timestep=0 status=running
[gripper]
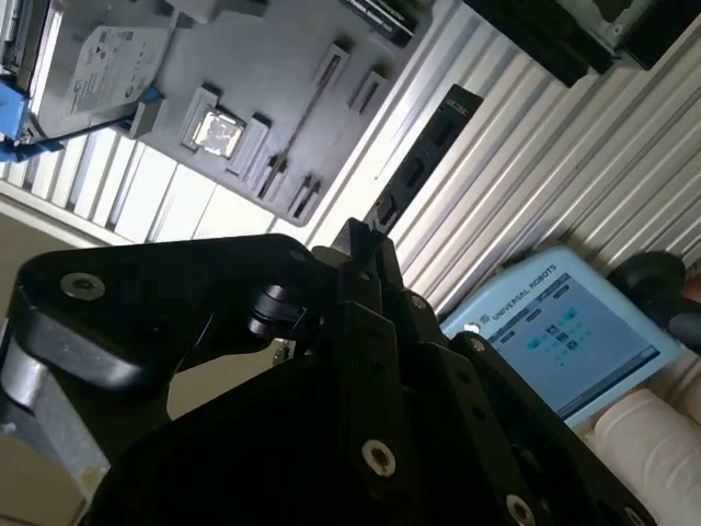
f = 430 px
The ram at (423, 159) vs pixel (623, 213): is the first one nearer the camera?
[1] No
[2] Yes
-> 2
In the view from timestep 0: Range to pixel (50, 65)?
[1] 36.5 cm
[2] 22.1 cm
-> 2
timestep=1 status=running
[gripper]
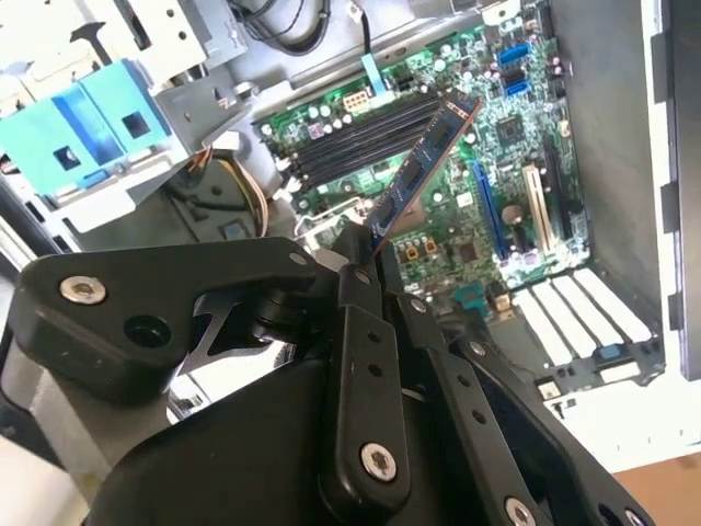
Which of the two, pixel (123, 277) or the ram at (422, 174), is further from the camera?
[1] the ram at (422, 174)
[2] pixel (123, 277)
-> 1
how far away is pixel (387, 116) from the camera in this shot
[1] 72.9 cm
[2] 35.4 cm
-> 2
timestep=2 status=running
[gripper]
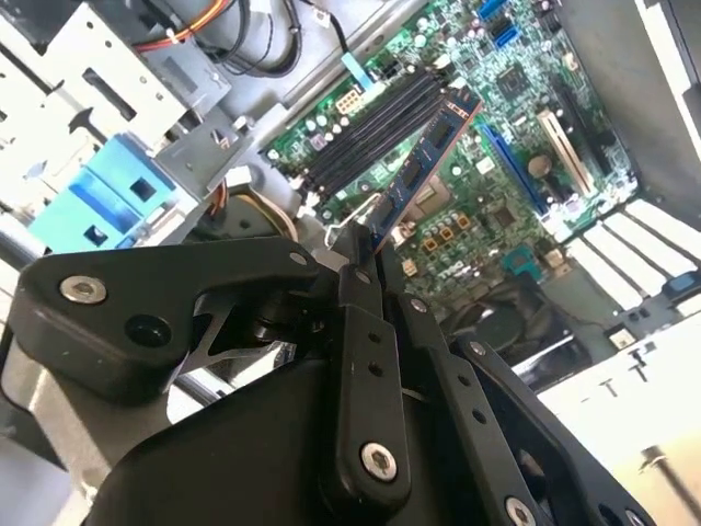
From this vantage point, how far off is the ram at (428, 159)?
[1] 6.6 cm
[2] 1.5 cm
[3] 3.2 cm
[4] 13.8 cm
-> 4
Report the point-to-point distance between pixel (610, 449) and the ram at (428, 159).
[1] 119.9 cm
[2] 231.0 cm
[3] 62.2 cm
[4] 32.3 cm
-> 3
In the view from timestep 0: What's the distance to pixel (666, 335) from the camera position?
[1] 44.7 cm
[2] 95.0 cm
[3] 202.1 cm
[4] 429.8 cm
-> 1
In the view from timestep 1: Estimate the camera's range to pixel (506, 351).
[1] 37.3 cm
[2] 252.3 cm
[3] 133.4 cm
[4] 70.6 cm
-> 1
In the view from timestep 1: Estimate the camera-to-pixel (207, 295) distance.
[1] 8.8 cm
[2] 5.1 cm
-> 1
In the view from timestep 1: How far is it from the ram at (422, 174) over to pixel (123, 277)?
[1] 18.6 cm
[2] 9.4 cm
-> 2
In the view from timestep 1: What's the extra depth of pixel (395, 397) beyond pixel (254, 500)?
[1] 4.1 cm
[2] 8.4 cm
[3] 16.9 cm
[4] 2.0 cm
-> 4
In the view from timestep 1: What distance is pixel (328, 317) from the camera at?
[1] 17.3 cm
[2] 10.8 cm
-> 2
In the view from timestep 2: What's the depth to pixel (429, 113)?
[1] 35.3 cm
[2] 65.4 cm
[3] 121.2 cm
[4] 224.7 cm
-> 1
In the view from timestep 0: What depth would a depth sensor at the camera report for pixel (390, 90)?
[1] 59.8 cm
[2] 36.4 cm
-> 2
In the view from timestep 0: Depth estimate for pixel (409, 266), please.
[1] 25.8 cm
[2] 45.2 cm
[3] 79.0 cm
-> 2
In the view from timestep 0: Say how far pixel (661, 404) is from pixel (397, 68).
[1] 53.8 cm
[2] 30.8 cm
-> 1
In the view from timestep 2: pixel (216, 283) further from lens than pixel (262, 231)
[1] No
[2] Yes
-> 1
